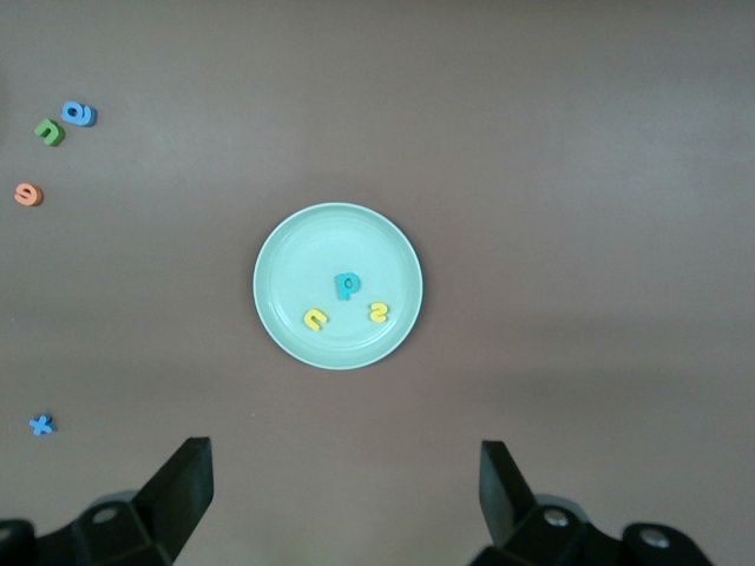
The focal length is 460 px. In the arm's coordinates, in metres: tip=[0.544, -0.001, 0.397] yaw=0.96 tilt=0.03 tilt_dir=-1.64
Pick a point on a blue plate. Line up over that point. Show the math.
Blue plate: at (336, 285)
Going straight down, the gripper lands at: (377, 290)
Gap right in the picture: about -0.050 m
Gap up in the picture: about 0.007 m
Picture right, in the arm's axes = (cos(yaw), sin(yaw)) = (cos(0.96), sin(0.96)) = (0.574, 0.819)
Picture up, in the arm's axes = (-sin(yaw), cos(yaw)) = (-0.819, 0.574)
Move = gap right * picture right + gap up * picture up = -0.050 * (0.574, 0.819) + 0.007 * (-0.819, 0.574) = (-0.034, -0.037) m
Target = tip + move = (0.544, -0.001) + (-0.034, -0.037) = (0.510, -0.038) m
Length of the move = sqrt((-0.034)^2 + (-0.037)^2) = 0.050 m
Already lined up (within 0.02 m)? 0.050 >= 0.02, so no
